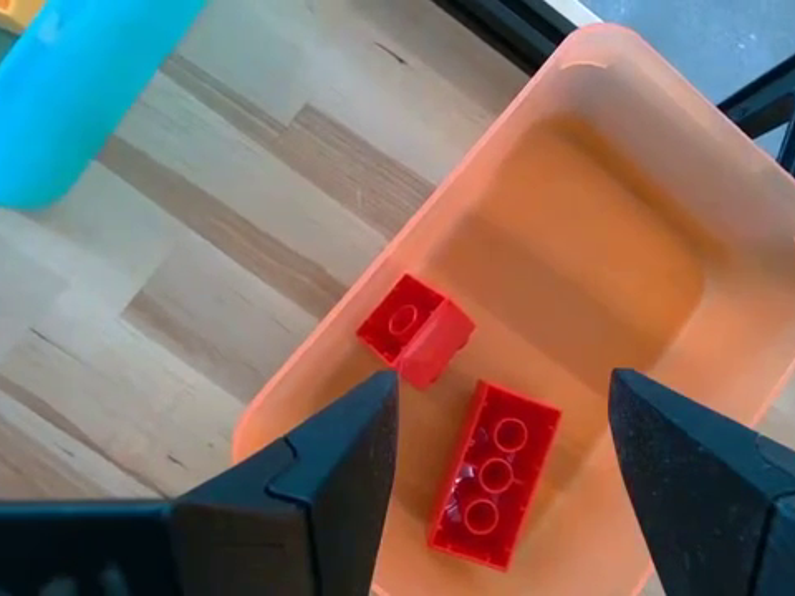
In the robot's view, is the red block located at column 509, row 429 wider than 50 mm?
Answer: No
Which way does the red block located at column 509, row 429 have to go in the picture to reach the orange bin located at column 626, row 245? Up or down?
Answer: Up
